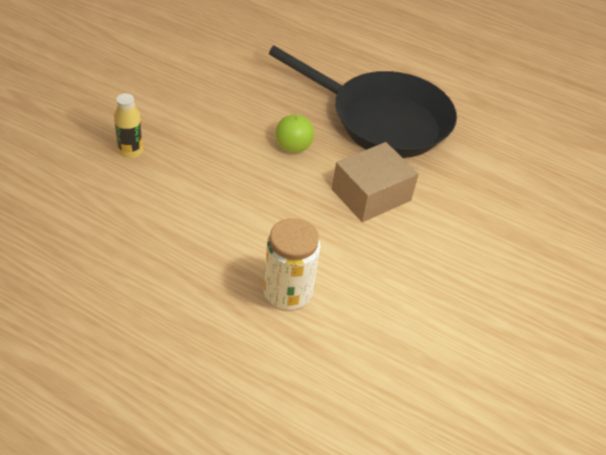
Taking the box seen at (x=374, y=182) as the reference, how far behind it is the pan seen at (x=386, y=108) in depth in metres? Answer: 0.24 m.
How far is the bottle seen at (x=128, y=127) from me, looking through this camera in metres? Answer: 1.36 m.
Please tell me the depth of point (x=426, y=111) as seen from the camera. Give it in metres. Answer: 1.58 m.
